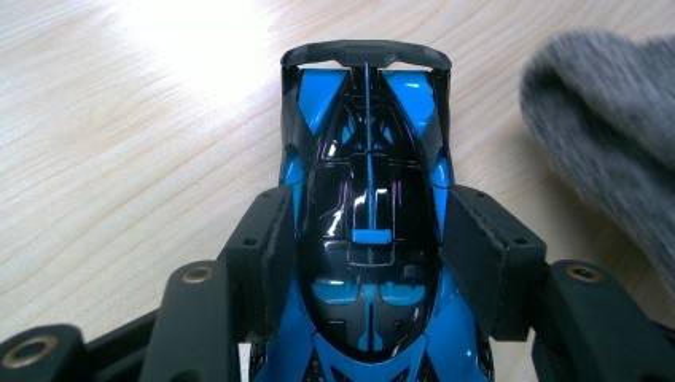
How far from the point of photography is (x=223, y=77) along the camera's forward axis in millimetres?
179

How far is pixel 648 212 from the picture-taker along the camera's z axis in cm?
9.9

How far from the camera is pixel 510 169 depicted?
0.506 feet

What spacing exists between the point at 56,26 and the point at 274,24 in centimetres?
12.4

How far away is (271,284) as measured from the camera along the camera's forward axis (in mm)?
71

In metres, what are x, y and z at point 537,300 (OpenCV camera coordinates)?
(0.037, 0.020, 0.064)

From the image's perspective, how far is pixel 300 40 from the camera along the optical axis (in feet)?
0.636

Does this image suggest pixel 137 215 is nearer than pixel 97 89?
Yes

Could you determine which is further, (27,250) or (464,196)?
(27,250)

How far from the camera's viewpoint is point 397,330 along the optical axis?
8.4cm

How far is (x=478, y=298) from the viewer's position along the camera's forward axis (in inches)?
2.96

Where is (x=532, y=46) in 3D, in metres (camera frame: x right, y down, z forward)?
(0.111, -0.083, 0.196)

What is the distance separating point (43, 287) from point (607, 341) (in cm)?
16.4

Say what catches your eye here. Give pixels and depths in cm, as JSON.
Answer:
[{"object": "cloth", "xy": [612, 126], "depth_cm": 11.0}]

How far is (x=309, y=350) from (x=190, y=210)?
0.085 metres

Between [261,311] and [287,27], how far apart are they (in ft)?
0.579

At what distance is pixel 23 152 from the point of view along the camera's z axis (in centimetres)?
15.3

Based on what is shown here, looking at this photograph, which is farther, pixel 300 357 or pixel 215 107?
pixel 215 107
